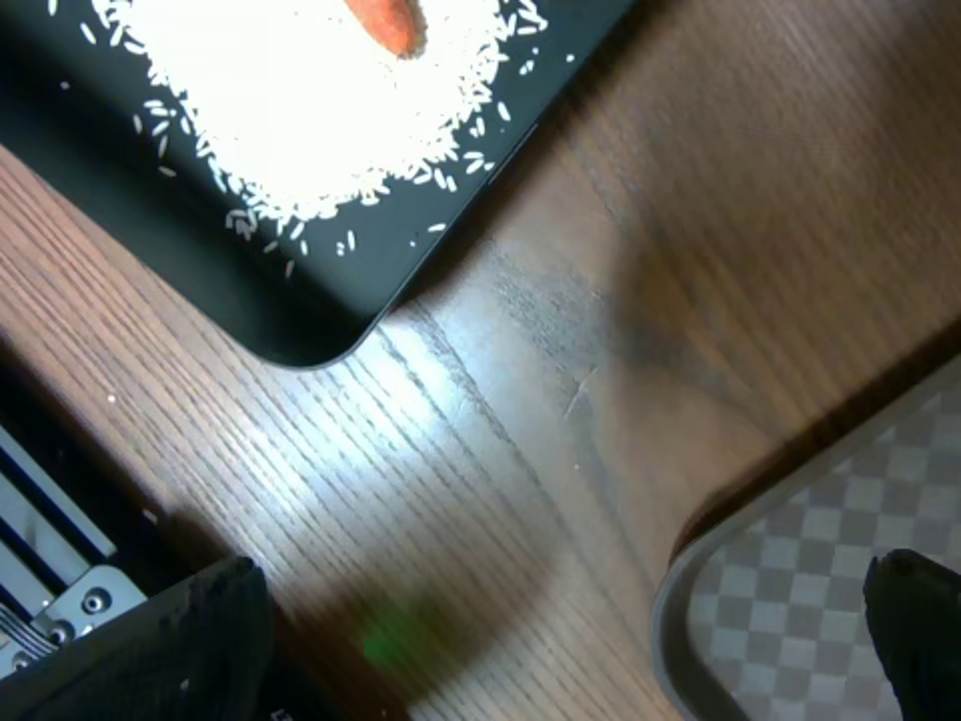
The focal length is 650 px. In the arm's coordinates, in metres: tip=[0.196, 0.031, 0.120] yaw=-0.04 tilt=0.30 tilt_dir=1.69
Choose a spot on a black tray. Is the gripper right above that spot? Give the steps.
Black tray: pixel (51, 91)
Spot straight below the gripper: (578, 399)
Offset right in the image ≈ -0.179 m
Offset up in the image ≈ 0.103 m
Image right, in the arm's axes = (cos(yaw), sin(yaw)) = (cos(-0.04), sin(-0.04)) = (0.999, -0.040)
Image up, in the arm's axes = (-sin(yaw), cos(yaw)) = (0.040, 0.999)
Move = offset right × image right + offset up × image up = -0.179 × (0.999, -0.040) + 0.103 × (0.040, 0.999) = (-0.175, 0.110) m
New position = tip + move = (0.196, 0.031) + (-0.175, 0.110) = (0.021, 0.141) m
Length of the move = √((-0.175)² + 0.110²) = 0.207 m
Lined up (within 0.02 m)? 0.207 ≥ 0.02, so no
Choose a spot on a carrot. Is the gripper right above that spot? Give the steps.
Carrot: pixel (393, 33)
Spot straight below the gripper: (578, 399)
Offset right in the image ≈ -0.057 m
Offset up in the image ≈ 0.116 m
Image right, in the arm's axes = (cos(yaw), sin(yaw)) = (cos(-0.04), sin(-0.04)) = (0.999, -0.040)
Image up, in the arm's axes = (-sin(yaw), cos(yaw)) = (0.040, 0.999)
Move = offset right × image right + offset up × image up = -0.057 × (0.999, -0.040) + 0.116 × (0.040, 0.999) = (-0.052, 0.118) m
New position = tip + move = (0.196, 0.031) + (-0.052, 0.118) = (0.144, 0.149) m
Length of the move = √((-0.052)² + 0.118²) = 0.129 m
Lined up (within 0.02 m)? 0.129 ≥ 0.02, so no
